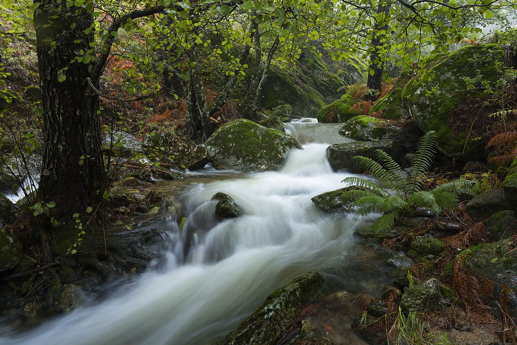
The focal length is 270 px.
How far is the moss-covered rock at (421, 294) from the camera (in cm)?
233.2
